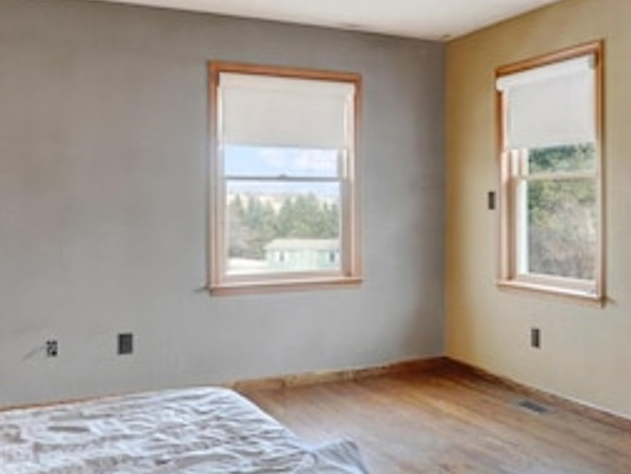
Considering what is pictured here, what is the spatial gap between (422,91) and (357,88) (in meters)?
0.57

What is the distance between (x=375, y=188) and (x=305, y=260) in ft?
2.49

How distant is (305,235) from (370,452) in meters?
2.12

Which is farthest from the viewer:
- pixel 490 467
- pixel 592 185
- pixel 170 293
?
pixel 170 293

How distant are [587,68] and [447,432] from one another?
236 centimetres

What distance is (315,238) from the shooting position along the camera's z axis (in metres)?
5.99

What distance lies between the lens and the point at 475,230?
19.1 feet

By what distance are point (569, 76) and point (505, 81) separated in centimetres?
69

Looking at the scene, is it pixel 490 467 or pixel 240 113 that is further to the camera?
pixel 240 113

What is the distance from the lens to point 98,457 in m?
2.57

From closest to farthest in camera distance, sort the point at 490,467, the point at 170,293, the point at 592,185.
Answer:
the point at 490,467, the point at 592,185, the point at 170,293

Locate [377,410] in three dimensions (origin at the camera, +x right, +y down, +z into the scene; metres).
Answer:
(0.43, 1.09, 5.04)

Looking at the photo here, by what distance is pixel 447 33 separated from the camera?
5.87 metres

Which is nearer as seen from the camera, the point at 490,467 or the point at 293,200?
the point at 490,467

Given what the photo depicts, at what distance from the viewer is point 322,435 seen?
459 centimetres

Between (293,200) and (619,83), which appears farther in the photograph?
(293,200)

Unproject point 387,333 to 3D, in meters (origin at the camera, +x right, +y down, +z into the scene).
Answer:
(0.60, 0.74, 6.11)

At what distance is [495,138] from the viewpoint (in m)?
5.51

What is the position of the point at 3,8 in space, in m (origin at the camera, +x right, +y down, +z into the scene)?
(-1.85, -1.42, 5.18)

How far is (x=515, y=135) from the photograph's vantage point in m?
5.32

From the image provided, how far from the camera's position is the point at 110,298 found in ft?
17.9

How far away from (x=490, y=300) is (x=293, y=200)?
1.64m

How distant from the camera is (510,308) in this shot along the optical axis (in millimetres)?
5419
